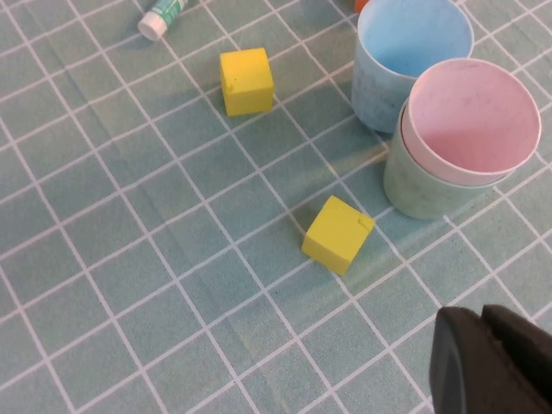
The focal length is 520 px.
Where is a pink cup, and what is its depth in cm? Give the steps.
Position in the image: (473, 122)
Opposite edges: (454, 184), (490, 63)
Size in pixels = √((490 − 454)² + (184 − 63)²) = 126 px
Physical size ≈ 7.8 cm
Distance from the camera = focal length × physical size ÷ size in pixels = 520 × 7.8 ÷ 126 = 32.2 cm
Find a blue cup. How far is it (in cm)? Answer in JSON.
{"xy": [405, 52], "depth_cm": 40.7}
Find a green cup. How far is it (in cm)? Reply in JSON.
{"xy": [423, 191], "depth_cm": 33.2}
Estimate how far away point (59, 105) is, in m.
0.413
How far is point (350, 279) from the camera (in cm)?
37.0
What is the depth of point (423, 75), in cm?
30.4
